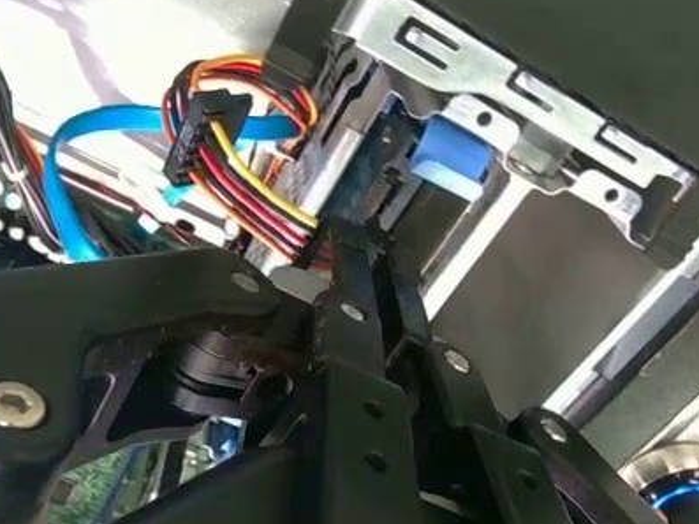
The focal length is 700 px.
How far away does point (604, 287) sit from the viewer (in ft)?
0.66

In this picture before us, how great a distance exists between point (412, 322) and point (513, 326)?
5.09 inches

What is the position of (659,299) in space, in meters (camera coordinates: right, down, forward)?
(0.072, 0.009, 0.167)

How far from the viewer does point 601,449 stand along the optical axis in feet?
0.59

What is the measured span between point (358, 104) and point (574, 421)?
0.10 metres

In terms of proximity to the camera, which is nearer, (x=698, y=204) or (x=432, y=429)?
(x=432, y=429)

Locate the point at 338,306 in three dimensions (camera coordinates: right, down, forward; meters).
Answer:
(-0.002, 0.008, 0.119)

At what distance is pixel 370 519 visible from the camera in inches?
2.78

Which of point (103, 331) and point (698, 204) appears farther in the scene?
point (698, 204)

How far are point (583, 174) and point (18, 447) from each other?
13.3cm

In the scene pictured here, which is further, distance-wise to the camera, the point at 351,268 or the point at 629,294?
the point at 629,294

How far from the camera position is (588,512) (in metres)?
0.11

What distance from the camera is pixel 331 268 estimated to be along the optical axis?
0.14 m

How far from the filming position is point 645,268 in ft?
0.59

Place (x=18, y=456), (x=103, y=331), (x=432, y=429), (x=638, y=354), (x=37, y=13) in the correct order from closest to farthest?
1. (x=18, y=456)
2. (x=103, y=331)
3. (x=432, y=429)
4. (x=638, y=354)
5. (x=37, y=13)

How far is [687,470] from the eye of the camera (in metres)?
0.41

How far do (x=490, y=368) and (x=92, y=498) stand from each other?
0.878 feet

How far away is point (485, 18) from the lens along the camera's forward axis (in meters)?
0.13

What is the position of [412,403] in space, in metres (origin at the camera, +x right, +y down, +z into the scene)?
(0.011, 0.025, 0.120)

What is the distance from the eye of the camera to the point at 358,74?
203mm

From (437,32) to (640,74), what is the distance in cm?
3.9

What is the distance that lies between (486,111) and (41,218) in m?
0.18

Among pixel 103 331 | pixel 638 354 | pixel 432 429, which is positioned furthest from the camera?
pixel 638 354
